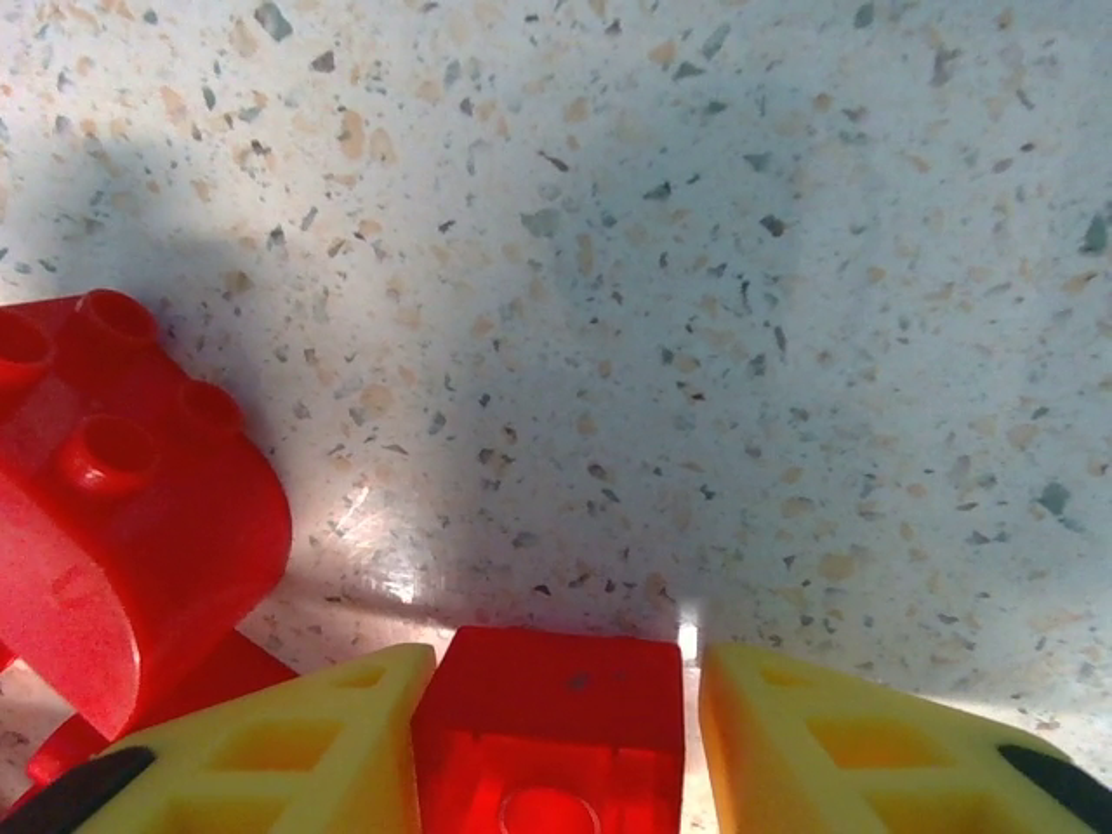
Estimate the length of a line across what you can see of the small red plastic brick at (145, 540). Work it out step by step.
Physical size: about 5.2 cm
Edge pixels: (145, 310), (145, 714)
Size in pixels = 714 - 310 = 404 px
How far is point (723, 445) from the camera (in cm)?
8.8
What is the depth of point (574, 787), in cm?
7.6
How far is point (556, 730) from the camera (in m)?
0.08
